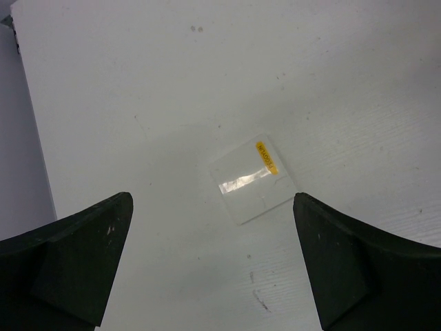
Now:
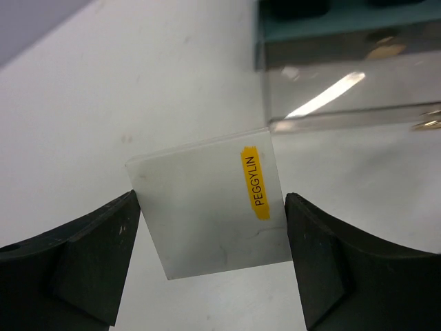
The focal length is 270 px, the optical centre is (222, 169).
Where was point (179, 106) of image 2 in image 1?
out of view
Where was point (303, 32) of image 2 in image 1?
out of view
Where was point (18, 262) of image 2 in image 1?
on the gripper
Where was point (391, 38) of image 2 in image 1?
out of view
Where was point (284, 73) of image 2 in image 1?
out of view
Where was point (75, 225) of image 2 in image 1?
on the gripper
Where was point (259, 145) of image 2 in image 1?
moved
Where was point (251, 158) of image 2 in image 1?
moved
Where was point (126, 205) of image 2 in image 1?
on the gripper
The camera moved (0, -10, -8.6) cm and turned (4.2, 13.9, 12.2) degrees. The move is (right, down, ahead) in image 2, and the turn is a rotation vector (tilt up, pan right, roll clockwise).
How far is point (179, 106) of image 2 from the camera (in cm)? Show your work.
Same point in image 1: out of view, so can't triangulate
Depth ≈ 41.6 cm
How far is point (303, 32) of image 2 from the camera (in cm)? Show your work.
Same point in image 1: out of view, so can't triangulate
Depth ≈ 31.8 cm
